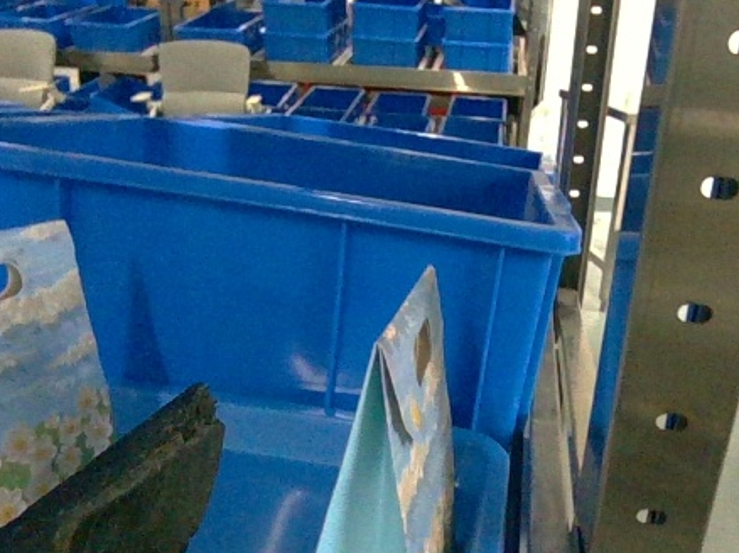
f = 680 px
Q1. What is the depth value of the surface at x=102, y=358? Use cm.
A1. The camera sees the surface at x=102, y=358 at a depth of 48.9 centimetres.

Q2. Between the surface at x=501, y=324 and the surface at x=684, y=66, which is further from where the shot was taken?
A2. Of the surface at x=684, y=66 and the surface at x=501, y=324, the one with the larger depth is the surface at x=501, y=324.

Q3. What distance separates the bag located at x=400, y=496 from the camera? Use cm.
A3. The bag located at x=400, y=496 sits 23.9 centimetres from the camera.

Q4. am i right that the surface at x=711, y=400 is further from camera than the surface at x=178, y=221
Reply YES or NO.
A4. NO

Q5. Checking: how far is the surface at x=682, y=147 from my camera right now? Use cm.
A5. The surface at x=682, y=147 sits 22.2 centimetres from the camera.

Q6. Can you tell how far the surface at x=706, y=272 is from the camera? Use cm.
A6. The camera's distance to the surface at x=706, y=272 comes out to 23.5 centimetres.

Q7. Between the bag located at x=400, y=496 and the surface at x=102, y=358, what's the distance? Use cm.
A7. Between the bag located at x=400, y=496 and the surface at x=102, y=358, the distance is 31.8 centimetres.

